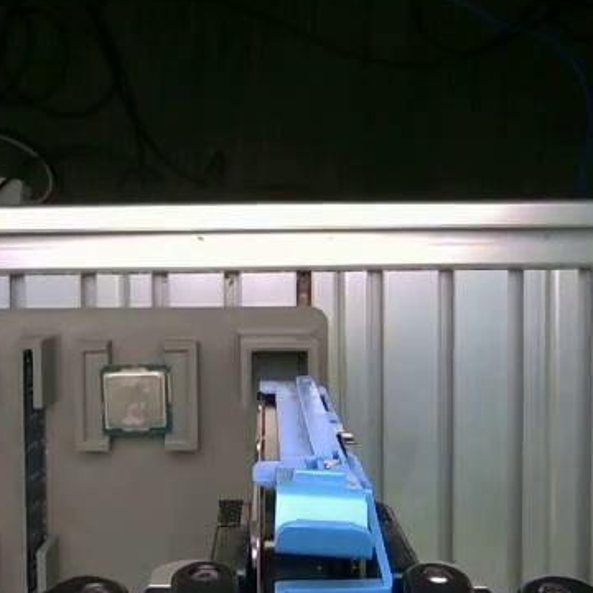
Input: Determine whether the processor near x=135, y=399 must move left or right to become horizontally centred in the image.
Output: right
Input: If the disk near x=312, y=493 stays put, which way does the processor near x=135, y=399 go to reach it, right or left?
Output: right
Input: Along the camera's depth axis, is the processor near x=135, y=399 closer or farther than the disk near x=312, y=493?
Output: farther
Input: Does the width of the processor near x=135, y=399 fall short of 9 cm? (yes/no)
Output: Yes
